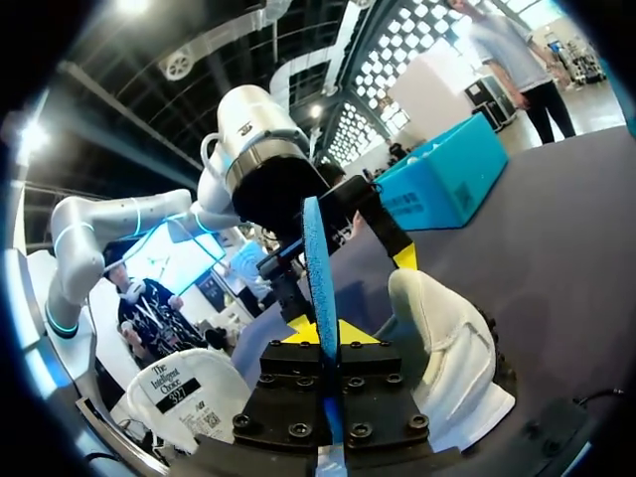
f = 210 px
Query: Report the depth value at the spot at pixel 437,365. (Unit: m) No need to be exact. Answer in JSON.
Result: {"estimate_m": 0.07}
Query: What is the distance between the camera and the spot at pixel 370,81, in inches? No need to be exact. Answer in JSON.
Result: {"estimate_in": 210}
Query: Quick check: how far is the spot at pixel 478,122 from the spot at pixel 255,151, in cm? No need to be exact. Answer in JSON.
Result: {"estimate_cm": 49}
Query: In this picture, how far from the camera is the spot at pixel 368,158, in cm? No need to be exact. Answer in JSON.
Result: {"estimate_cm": 708}
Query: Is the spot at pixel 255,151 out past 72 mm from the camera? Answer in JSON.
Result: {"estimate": true}
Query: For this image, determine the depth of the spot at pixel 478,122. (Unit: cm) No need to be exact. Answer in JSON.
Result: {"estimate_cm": 33}
